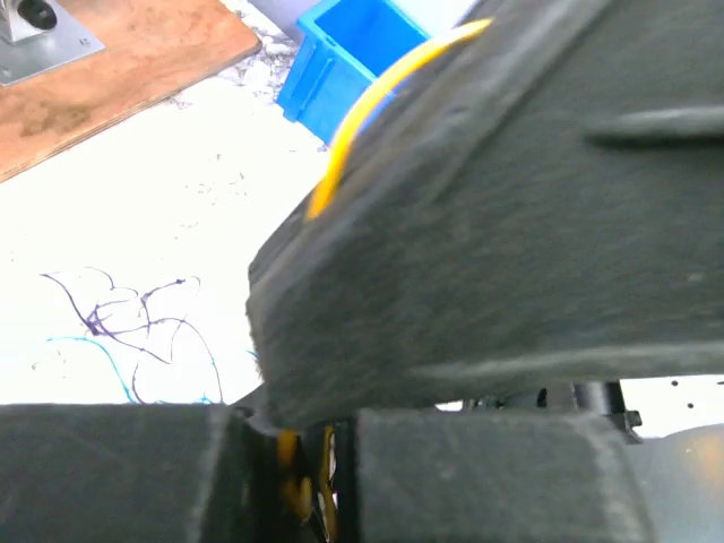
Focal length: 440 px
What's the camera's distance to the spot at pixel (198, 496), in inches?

1.2

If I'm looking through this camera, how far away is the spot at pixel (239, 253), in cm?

41.0

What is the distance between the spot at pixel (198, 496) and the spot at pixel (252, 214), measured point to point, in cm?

42.2

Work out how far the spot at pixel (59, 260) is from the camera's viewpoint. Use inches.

13.0

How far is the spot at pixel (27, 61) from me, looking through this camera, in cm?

36.4

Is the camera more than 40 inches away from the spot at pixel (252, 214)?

No

